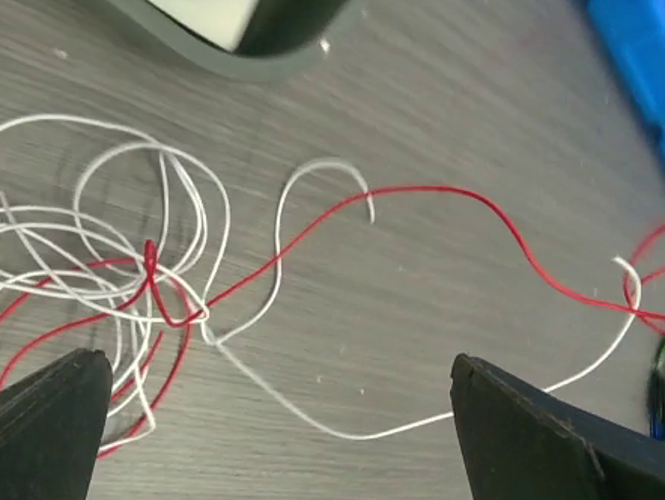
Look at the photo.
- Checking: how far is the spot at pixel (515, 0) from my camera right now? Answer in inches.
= 16.3
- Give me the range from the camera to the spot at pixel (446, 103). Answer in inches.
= 15.1
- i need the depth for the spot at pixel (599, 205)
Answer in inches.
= 19.3
